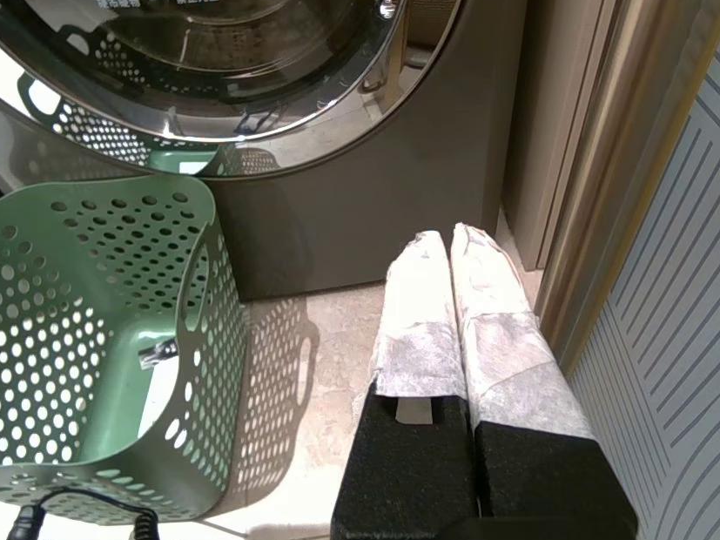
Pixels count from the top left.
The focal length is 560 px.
What's the range from the camera to the spot at [319, 486]? Answer in inches.

30.2 inches.

What's the range from the camera to the spot at [626, 57]? Answer in inches.

10.8 inches.

What's the range from the camera to the spot at [652, 178]? Answer in inches.

12.3 inches.

